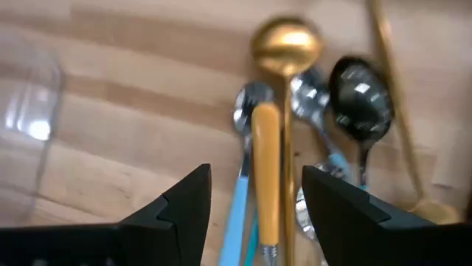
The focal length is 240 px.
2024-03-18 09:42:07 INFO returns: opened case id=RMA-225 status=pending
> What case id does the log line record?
The case id in the log line is RMA-225.
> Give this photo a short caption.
Gripper above assorted utensils on wood
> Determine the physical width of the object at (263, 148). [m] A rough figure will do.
0.02 meters
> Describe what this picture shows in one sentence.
A dark gripper reaches toward a group of spoons and other utensils, in gold, black and light blue, lying on a wooden surface.
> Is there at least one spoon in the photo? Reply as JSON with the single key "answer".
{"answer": "yes"}
